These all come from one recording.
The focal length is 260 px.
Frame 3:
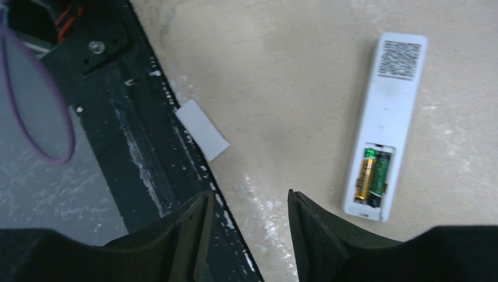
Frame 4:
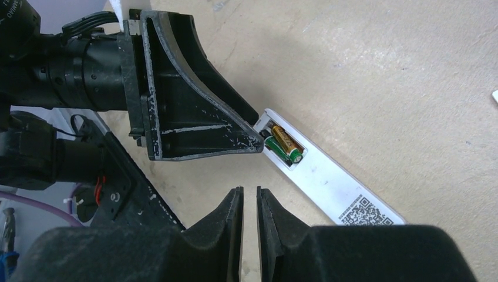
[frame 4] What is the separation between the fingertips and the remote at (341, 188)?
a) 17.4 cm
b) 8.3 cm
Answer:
b
